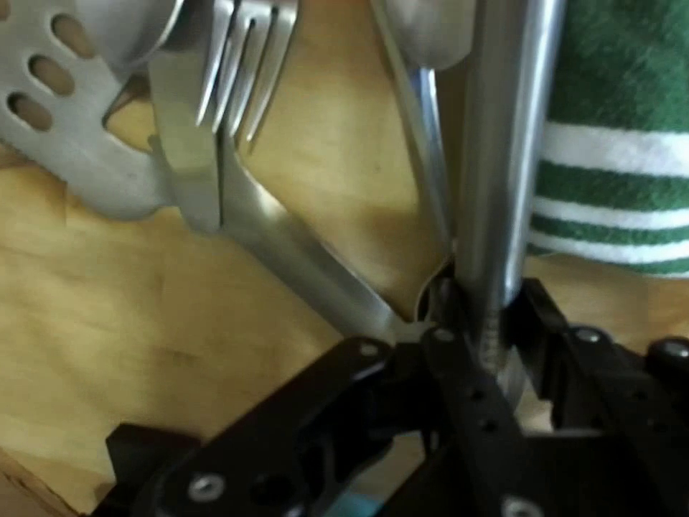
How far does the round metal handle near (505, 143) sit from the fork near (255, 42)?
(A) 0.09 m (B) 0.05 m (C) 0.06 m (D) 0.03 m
(A)
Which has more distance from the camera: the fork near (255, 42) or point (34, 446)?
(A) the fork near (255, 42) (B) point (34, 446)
(B)
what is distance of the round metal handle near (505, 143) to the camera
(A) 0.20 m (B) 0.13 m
(B)
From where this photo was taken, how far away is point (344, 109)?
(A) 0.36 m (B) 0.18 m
(B)
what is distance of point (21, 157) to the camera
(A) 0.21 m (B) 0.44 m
(A)
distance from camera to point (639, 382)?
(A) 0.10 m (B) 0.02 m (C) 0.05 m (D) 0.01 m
(A)
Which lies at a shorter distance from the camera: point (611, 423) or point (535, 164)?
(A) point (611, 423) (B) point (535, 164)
(A)
